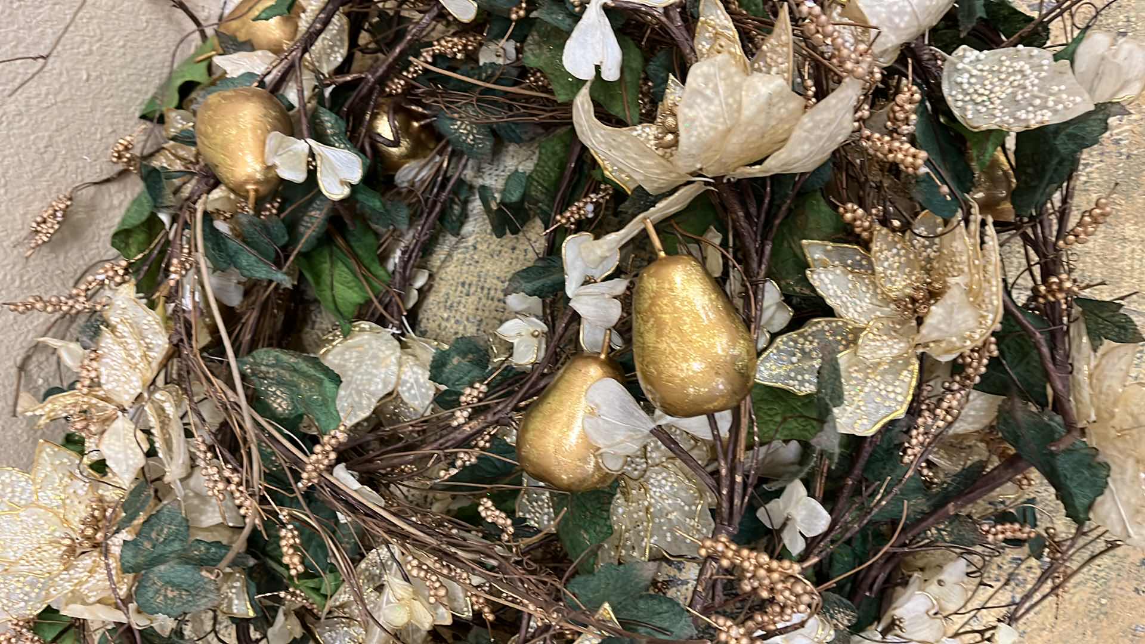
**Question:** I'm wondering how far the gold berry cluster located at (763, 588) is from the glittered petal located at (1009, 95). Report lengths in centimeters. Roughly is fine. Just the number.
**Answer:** 26

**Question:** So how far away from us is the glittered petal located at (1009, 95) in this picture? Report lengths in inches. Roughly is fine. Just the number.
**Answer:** 19

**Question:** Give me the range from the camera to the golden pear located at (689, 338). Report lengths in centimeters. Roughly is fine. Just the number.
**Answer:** 47

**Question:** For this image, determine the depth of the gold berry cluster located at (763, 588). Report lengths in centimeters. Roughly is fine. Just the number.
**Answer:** 46

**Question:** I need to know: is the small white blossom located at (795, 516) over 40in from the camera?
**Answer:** No.

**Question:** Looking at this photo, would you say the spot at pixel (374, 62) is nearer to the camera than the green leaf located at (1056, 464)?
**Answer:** No.

